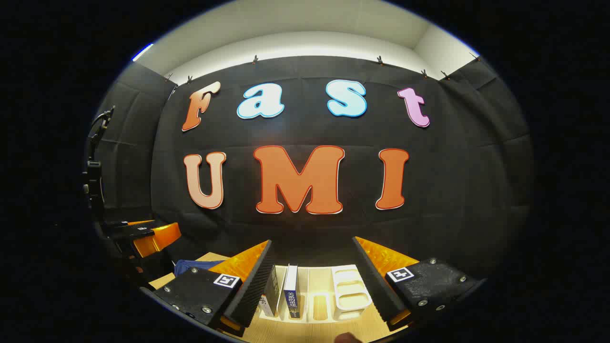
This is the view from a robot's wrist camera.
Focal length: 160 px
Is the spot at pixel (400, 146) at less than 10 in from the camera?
no
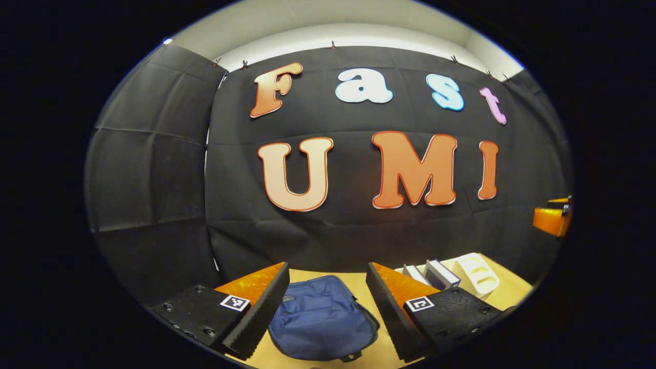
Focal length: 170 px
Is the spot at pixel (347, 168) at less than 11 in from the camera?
no
